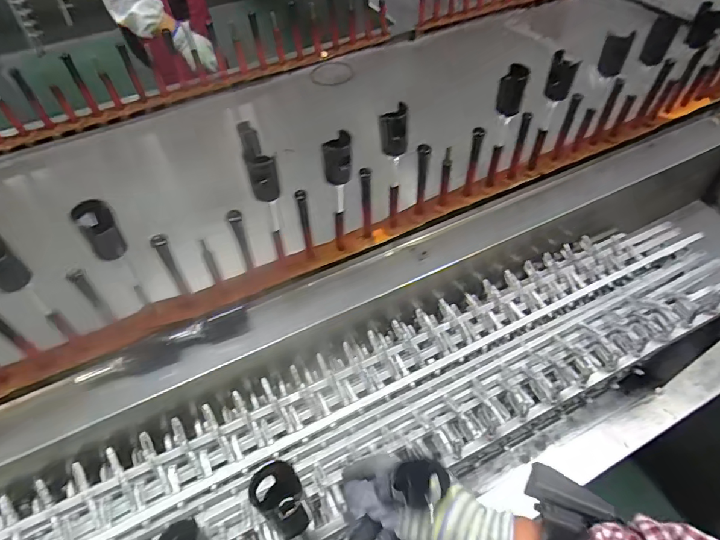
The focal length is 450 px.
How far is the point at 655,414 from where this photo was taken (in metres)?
0.780

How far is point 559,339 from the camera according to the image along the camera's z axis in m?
0.750

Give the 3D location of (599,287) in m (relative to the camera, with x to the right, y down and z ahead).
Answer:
(0.431, 0.031, 0.812)

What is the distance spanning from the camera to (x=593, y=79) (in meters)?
0.780

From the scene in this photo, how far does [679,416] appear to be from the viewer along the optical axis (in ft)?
2.549

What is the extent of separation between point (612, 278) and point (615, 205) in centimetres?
21.7

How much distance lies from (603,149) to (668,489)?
3.305ft

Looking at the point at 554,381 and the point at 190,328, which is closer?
the point at 190,328

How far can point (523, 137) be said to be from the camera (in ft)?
2.605

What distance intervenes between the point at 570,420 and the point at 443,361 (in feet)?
0.813

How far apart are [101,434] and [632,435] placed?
2.818 feet

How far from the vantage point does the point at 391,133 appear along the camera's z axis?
626mm

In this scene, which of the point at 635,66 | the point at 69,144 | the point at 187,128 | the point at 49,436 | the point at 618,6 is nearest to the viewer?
the point at 49,436

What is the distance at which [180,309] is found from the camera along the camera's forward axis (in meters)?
0.682

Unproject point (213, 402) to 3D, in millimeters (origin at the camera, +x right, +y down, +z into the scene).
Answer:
(-238, 217, 736)

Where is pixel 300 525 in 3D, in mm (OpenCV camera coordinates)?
(-53, 229, 406)

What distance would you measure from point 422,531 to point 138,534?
1.425ft

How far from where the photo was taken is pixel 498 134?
2.503 feet

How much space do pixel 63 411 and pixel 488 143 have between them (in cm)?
78.7

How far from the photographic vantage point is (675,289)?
0.825 metres

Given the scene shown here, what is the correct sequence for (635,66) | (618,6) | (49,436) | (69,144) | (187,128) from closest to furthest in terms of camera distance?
(49,436)
(635,66)
(69,144)
(187,128)
(618,6)

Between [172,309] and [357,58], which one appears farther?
[357,58]
